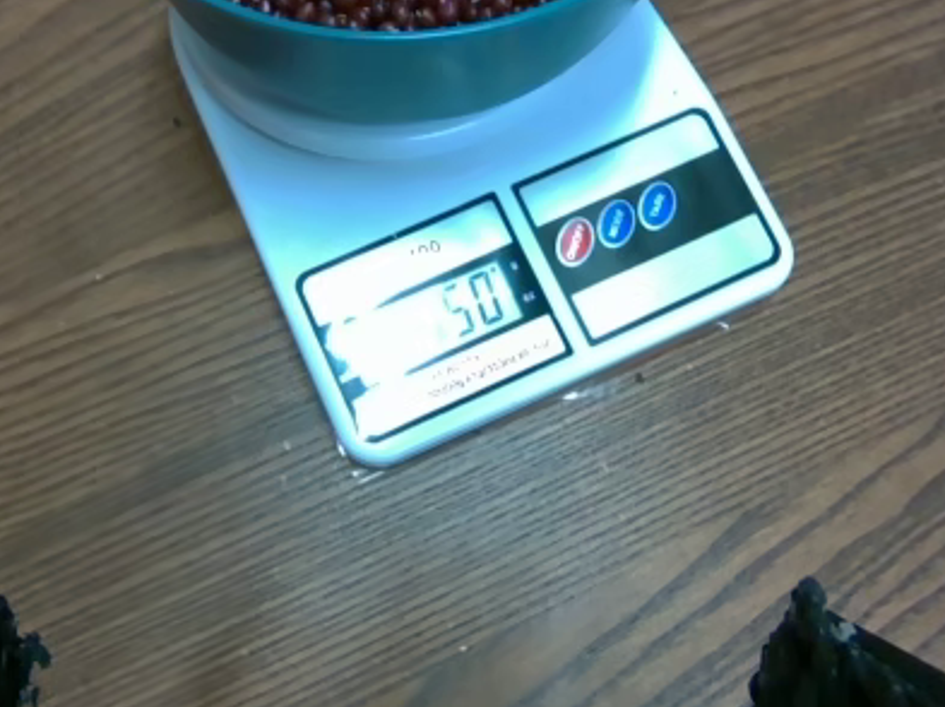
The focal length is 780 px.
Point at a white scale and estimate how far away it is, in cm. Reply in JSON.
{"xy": [496, 246], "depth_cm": 23.8}
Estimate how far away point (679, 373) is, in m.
0.245
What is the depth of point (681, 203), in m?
0.242
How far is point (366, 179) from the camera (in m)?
0.243
